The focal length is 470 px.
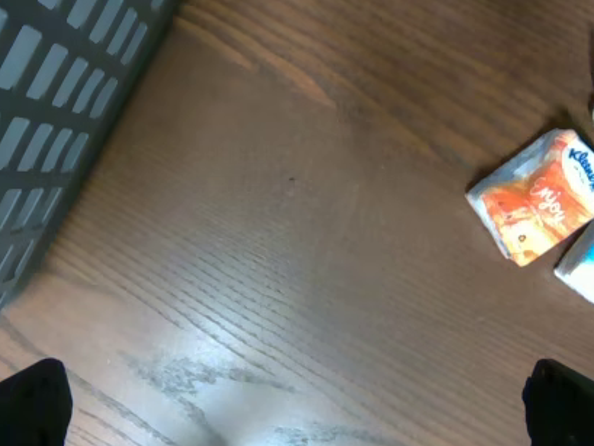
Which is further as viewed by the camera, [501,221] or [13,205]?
[501,221]

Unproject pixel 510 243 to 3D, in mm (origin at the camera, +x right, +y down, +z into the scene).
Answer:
(127, 12, 282)

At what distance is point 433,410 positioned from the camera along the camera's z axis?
0.315 meters

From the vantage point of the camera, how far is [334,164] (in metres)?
0.313

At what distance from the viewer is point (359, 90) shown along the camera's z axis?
31.1 cm

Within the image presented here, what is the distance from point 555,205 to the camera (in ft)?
0.898

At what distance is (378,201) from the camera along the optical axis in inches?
12.30

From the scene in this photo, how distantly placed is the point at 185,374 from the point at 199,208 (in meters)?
0.114

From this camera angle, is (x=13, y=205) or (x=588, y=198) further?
(x=588, y=198)

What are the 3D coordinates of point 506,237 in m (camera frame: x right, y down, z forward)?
(0.124, 0.009, 0.281)

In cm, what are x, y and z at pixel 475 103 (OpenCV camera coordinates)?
(11.6, -7.8, 30.8)

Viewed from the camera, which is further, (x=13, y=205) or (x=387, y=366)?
(x=387, y=366)

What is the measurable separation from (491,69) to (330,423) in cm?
25.8

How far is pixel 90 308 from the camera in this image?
1.064 feet

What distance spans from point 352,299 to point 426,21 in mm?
190

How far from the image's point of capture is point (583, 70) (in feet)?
0.996

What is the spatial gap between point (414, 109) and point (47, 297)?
11.09 inches

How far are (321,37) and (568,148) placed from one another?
6.58 inches

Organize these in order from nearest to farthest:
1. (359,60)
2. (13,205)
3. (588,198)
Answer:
1. (13,205)
2. (588,198)
3. (359,60)

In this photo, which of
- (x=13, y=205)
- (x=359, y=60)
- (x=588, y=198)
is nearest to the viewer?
(x=13, y=205)

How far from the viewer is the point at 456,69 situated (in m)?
0.308

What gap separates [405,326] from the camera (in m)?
0.314

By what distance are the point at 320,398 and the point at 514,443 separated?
132 millimetres
